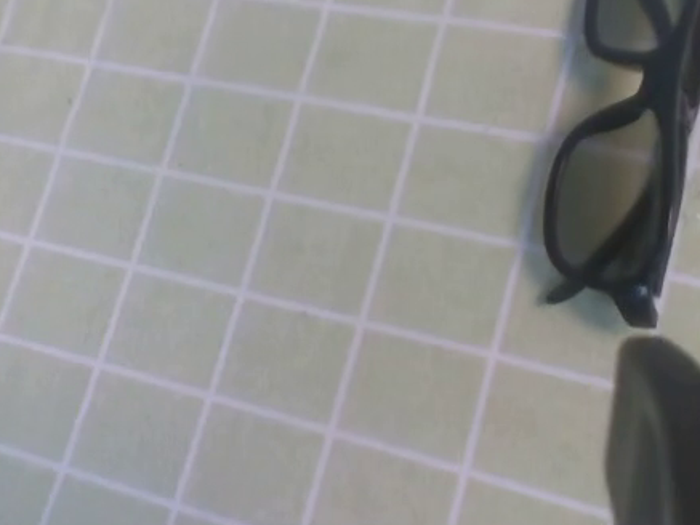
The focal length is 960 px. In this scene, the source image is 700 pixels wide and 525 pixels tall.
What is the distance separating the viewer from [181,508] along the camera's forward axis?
34.4 cm

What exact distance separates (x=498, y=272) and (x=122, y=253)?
0.476 feet

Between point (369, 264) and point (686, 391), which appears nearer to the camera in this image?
point (686, 391)

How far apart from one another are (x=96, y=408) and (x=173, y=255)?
0.209 feet

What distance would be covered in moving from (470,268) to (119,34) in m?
0.177

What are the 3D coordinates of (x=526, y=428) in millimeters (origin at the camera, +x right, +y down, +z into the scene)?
(58, 54, 322)

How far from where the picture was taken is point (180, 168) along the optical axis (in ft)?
1.229

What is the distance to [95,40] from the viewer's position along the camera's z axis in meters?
0.397

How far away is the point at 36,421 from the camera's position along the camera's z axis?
1.197ft

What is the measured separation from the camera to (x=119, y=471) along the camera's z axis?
352 millimetres

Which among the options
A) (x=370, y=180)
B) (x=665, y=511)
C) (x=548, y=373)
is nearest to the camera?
(x=665, y=511)

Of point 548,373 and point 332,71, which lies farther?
point 332,71

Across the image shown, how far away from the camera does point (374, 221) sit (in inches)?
13.80

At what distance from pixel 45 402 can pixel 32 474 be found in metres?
0.026

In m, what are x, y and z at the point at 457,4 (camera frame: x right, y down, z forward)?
(0.040, -0.097, 0.360)

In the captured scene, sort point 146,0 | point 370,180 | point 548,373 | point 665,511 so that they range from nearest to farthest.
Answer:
point 665,511
point 548,373
point 370,180
point 146,0

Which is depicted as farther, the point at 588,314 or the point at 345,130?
the point at 345,130

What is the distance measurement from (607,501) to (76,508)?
0.186 metres

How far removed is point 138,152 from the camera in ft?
1.248

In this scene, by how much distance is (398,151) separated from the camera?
0.354 metres

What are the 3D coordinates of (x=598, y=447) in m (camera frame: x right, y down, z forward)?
(0.079, 0.059, 0.315)

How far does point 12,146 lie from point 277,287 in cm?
13.4

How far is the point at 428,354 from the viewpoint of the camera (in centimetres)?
33.5
